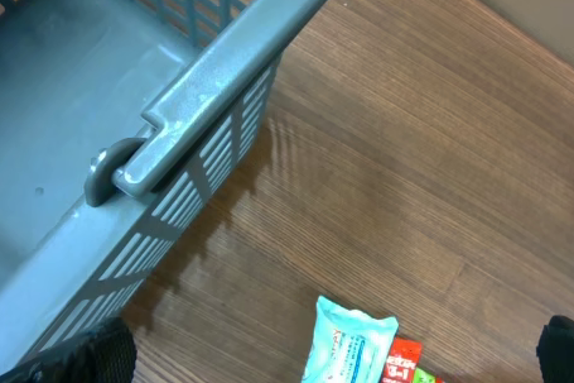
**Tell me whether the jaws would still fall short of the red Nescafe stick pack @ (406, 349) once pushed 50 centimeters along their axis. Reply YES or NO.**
NO

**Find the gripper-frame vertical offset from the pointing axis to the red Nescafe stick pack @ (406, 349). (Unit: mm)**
down: 228

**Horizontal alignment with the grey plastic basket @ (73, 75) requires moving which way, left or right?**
left

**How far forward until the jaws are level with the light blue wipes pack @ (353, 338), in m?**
0.204

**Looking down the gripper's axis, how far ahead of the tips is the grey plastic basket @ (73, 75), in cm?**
30.1

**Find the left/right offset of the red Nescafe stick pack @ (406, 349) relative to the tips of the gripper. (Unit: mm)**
right: 64

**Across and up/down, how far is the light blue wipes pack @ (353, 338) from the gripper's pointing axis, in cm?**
right: 1.4; down: 20.6

